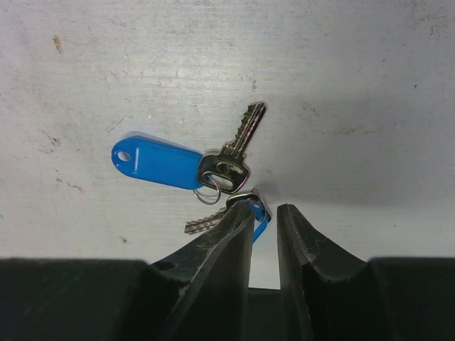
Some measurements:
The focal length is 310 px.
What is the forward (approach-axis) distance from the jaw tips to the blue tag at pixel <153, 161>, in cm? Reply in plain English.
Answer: The fingertips would draw level with the blue tag at pixel <153, 161> after a forward move of 1.9 centimetres.
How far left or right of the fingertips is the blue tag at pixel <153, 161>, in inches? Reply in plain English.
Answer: To be in line with the blue tag at pixel <153, 161>, the fingertips should slide 2.1 inches to the left.
